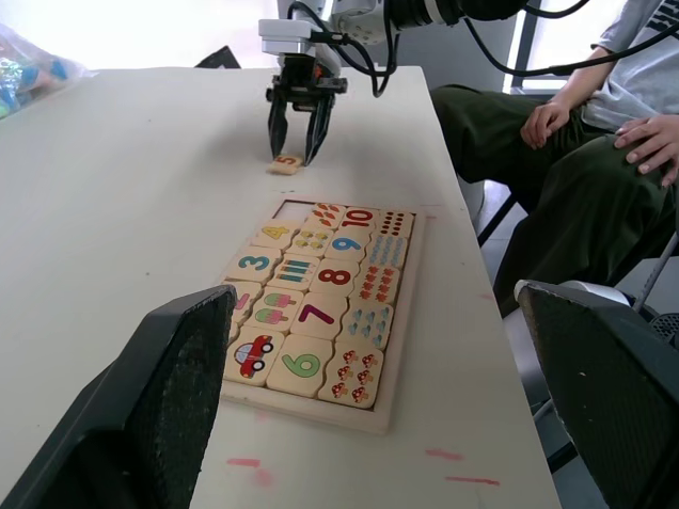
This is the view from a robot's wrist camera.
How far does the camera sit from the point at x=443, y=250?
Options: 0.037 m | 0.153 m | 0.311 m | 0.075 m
0.311 m
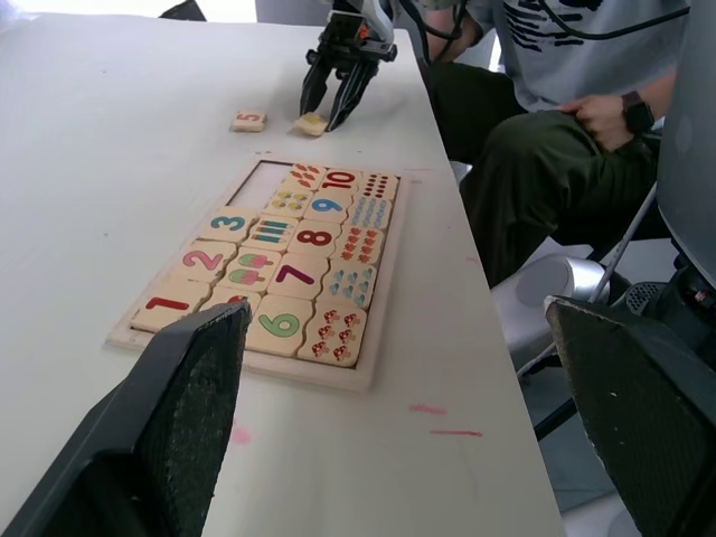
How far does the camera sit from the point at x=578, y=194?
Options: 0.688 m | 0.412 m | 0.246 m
0.688 m
